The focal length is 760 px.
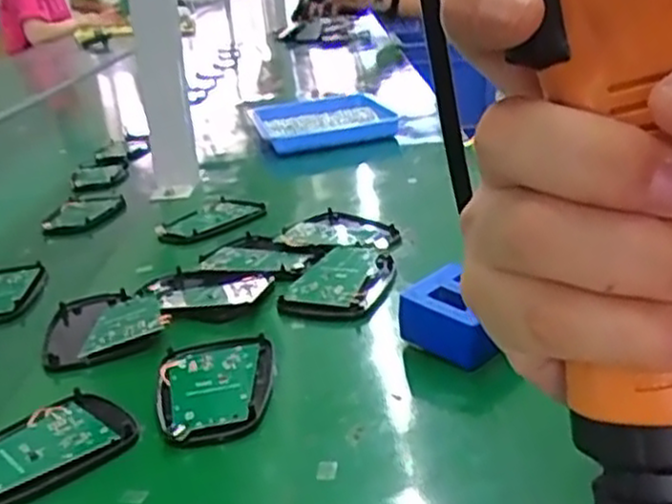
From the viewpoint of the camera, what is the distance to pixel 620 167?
136 mm

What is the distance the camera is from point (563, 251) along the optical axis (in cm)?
14.2

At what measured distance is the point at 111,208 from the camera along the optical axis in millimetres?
779

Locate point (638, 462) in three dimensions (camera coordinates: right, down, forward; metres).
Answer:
(0.060, 0.042, 0.149)

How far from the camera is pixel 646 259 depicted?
136 mm

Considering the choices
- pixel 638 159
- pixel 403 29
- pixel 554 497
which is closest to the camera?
pixel 638 159

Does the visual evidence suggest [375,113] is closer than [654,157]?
No

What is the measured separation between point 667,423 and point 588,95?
0.07 metres

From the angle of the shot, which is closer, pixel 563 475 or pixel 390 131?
pixel 563 475

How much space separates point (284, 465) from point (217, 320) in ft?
0.54

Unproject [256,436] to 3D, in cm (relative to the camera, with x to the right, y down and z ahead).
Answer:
(-3.9, 9.0, 37.5)

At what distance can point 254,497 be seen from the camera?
334 mm

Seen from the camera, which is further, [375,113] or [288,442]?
[375,113]

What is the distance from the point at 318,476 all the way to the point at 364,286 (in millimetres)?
190

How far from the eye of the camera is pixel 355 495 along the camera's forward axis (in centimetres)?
33.0

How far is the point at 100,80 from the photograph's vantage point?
6.682 feet

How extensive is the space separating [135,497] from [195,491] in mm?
27

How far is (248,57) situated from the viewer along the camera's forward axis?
219.8cm

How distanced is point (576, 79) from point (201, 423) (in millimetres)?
286

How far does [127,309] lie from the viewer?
51.0cm

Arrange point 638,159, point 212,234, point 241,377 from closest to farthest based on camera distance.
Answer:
point 638,159 → point 241,377 → point 212,234

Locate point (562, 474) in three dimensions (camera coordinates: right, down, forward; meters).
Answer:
(0.095, 0.093, 0.318)

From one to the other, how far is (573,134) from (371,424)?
0.852 ft
